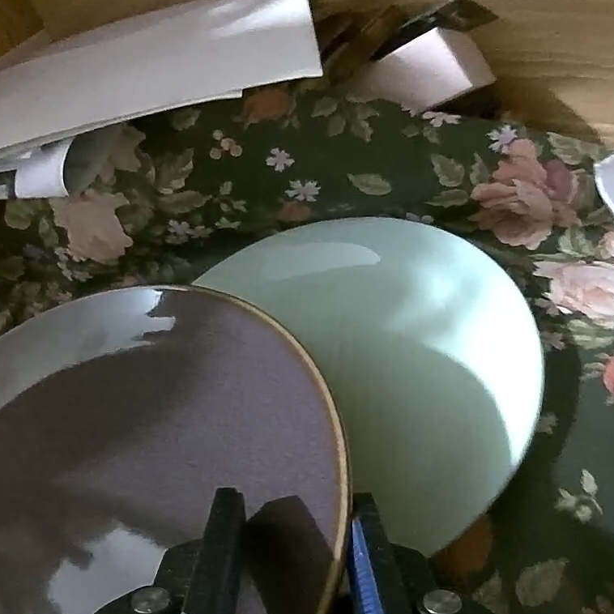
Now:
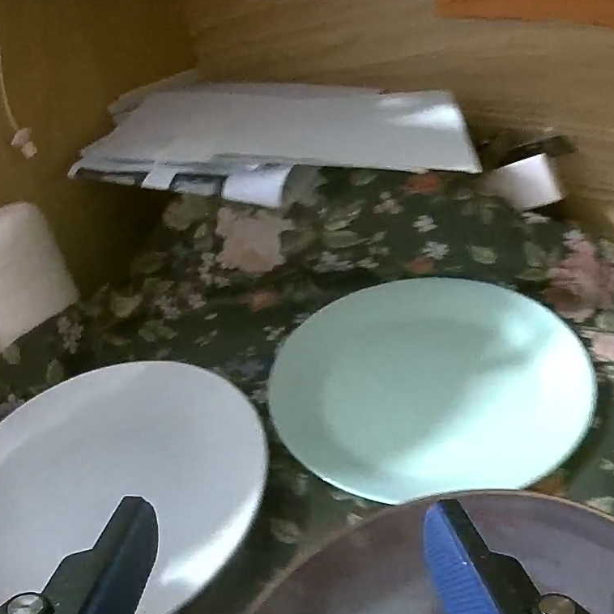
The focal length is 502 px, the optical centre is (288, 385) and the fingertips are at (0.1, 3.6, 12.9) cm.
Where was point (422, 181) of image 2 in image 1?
[260, 105]
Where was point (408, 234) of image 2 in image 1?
[263, 178]
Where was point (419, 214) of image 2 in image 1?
[270, 148]
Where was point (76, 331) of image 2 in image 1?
out of view
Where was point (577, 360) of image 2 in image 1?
[521, 323]
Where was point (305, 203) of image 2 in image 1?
[129, 169]
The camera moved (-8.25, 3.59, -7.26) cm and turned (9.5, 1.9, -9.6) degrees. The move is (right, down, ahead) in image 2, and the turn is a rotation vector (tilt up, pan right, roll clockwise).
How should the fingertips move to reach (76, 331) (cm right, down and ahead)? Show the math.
In image 1: out of view, so can't triangulate
Estimated depth ≈ 33.7 cm
Right of the camera ≈ -15.2 cm
Down from the camera ≈ -3.9 cm
Offset = (right, down, depth) - fingertips = (-15.2, -3.9, 33.7) - (0.1, 3.6, 12.9) = (-15.3, -7.5, 20.8) cm
Between the fingers? no
